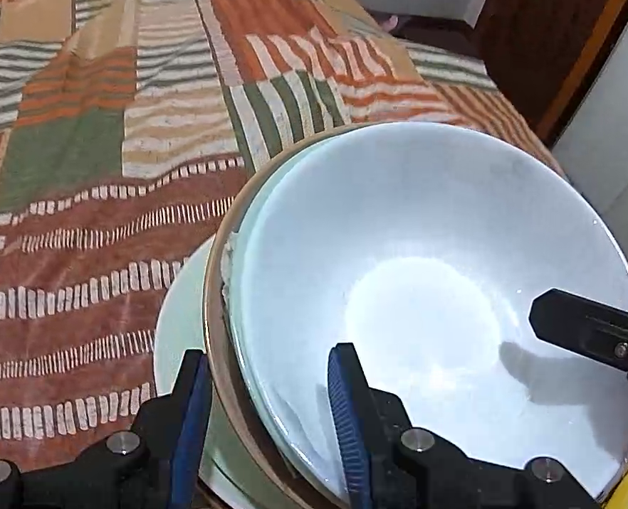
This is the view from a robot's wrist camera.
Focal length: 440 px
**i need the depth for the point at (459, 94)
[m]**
0.422

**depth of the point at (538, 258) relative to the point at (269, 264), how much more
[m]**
0.042

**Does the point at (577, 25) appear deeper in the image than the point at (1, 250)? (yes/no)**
Yes.

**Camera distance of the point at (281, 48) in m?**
0.396

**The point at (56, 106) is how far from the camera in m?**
0.314

